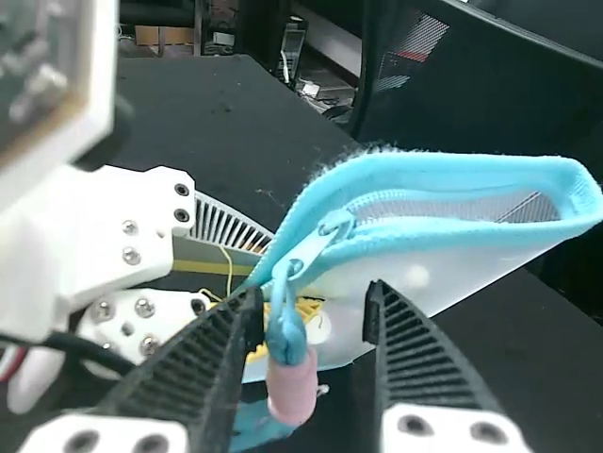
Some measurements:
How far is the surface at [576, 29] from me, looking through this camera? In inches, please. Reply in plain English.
Along the camera's viewing axis, the surface at [576, 29] is 26.1 inches out.
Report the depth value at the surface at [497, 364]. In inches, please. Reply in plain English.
Relative to the camera, the surface at [497, 364] sits at a depth of 13.6 inches.
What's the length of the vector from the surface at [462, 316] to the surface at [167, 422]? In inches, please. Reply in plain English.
The distance of the surface at [462, 316] from the surface at [167, 422] is about 13.5 inches.
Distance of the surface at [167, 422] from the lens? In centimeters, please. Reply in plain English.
From the lens, the surface at [167, 422] is about 7.8 centimeters away.
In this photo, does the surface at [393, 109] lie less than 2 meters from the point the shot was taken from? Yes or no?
Yes.
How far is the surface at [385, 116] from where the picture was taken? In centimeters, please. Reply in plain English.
The estimated depth of the surface at [385, 116] from the camera is 82.6 centimeters.
